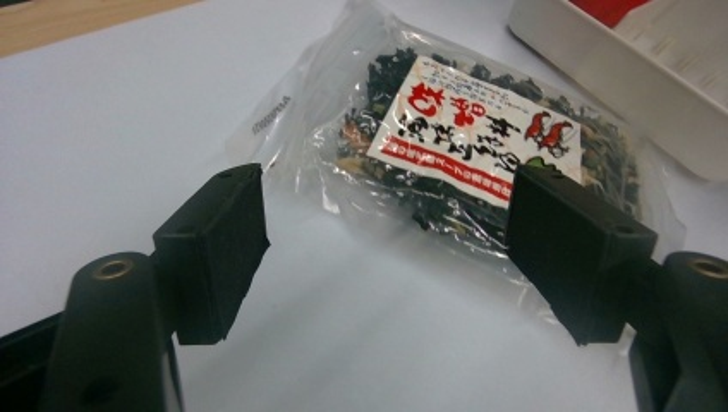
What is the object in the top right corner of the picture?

A white plastic tray or bin

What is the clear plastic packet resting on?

The clear plastic packet is resting on a white surface.

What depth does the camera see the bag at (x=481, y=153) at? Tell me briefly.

The range from the camera to the bag at (x=481, y=153) is 8.6 inches.

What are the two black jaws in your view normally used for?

They are normally used for gripping and holding objects.

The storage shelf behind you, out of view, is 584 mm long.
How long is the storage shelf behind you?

584 mm

